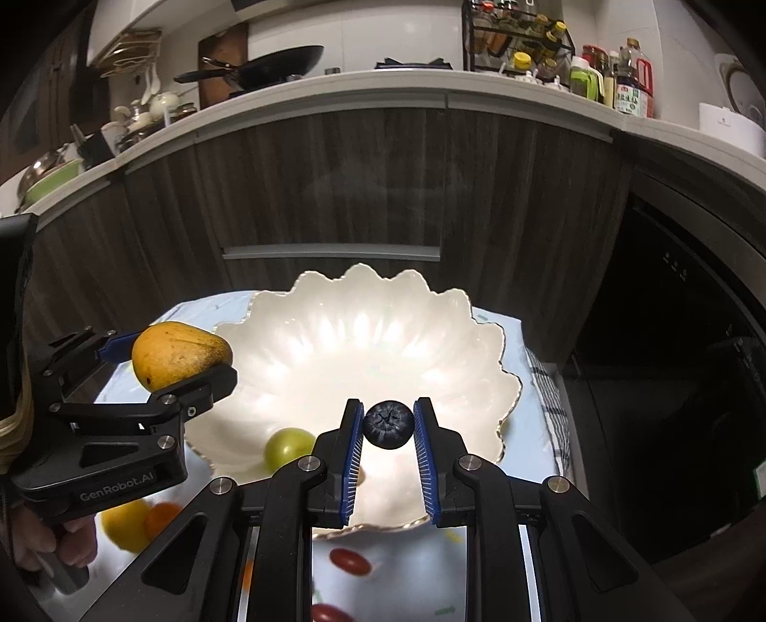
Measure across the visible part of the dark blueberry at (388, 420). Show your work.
True size: about 2.0 cm
Endpoints: (388, 400), (388, 449)
Size in the image = 449 - 400 = 49 px
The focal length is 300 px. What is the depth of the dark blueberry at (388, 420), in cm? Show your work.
Depth = focal length * true size / size in the image = 300 * 2.0 / 49 = 12.2 cm
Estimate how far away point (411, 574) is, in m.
0.16
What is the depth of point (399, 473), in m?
0.22
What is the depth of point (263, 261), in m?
0.71
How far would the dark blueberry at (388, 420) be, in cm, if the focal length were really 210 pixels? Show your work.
Depth = focal length * true size / size in the image = 210 * 2.0 / 49 = 8.6 cm
